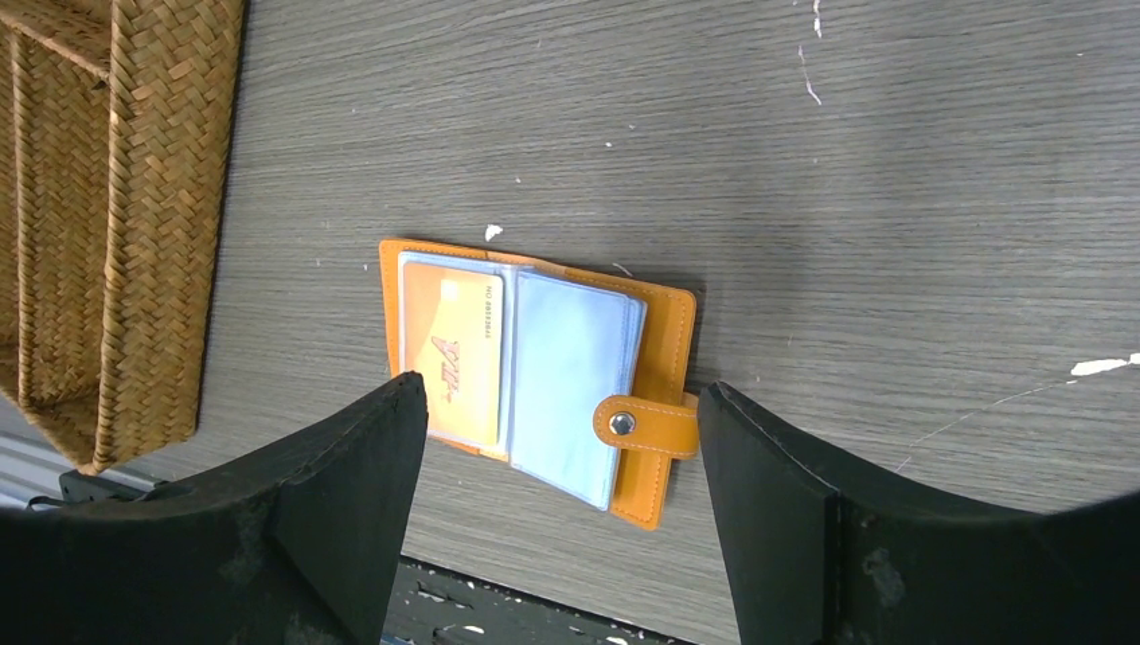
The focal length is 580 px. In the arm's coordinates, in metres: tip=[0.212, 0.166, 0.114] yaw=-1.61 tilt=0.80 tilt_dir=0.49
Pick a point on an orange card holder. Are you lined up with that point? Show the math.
Orange card holder: pixel (647, 419)
Spot straight below the gripper: (669, 325)
Offset right in the picture ≈ -0.003 m
Offset up in the picture ≈ -0.034 m
Picture right, in the arm's axes = (cos(yaw), sin(yaw)) = (cos(-1.61), sin(-1.61)) = (-0.039, -0.999)
Picture up, in the arm's axes = (-sin(yaw), cos(yaw)) = (0.999, -0.039)
Move = offset right × picture right + offset up × picture up = -0.003 × (-0.039, -0.999) + (-0.034) × (0.999, -0.039) = (-0.034, 0.004) m
New position = tip + move = (0.212, 0.166) + (-0.034, 0.004) = (0.178, 0.170) m
Length of the move = √((-0.034)² + 0.004²) = 0.034 m
Lined up (within 0.02 m)? 0.034 ≥ 0.02, so no
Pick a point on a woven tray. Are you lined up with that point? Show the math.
Woven tray: pixel (116, 66)
Spot straight below the gripper: (669, 325)
Offset right in the picture ≈ -0.245 m
Offset up in the picture ≈ 0.105 m
Picture right, in the arm's axes = (cos(yaw), sin(yaw)) = (cos(-1.61), sin(-1.61)) = (-0.039, -0.999)
Picture up, in the arm's axes = (-sin(yaw), cos(yaw)) = (0.999, -0.039)
Move = offset right × picture right + offset up × picture up = -0.245 × (-0.039, -0.999) + 0.105 × (0.999, -0.039) = (0.114, 0.241) m
New position = tip + move = (0.212, 0.166) + (0.114, 0.241) = (0.326, 0.407) m
Length of the move = √(0.114² + 0.241²) = 0.267 m
Lined up (within 0.02 m)? 0.267 ≥ 0.02, so no
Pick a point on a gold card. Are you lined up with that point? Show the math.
Gold card: pixel (453, 296)
Spot straight below the gripper: (669, 325)
Offset right in the picture ≈ -0.106 m
Offset up in the picture ≈ 0.002 m
Picture right, in the arm's axes = (cos(yaw), sin(yaw)) = (cos(-1.61), sin(-1.61)) = (-0.039, -0.999)
Picture up, in the arm's axes = (-sin(yaw), cos(yaw)) = (0.999, -0.039)
Move = offset right × picture right + offset up × picture up = -0.106 × (-0.039, -0.999) + 0.002 × (0.999, -0.039) = (0.006, 0.106) m
New position = tip + move = (0.212, 0.166) + (0.006, 0.106) = (0.218, 0.272) m
Length of the move = √(0.006² + 0.106²) = 0.106 m
Lined up (within 0.02 m)? 0.106 ≥ 0.02, so no
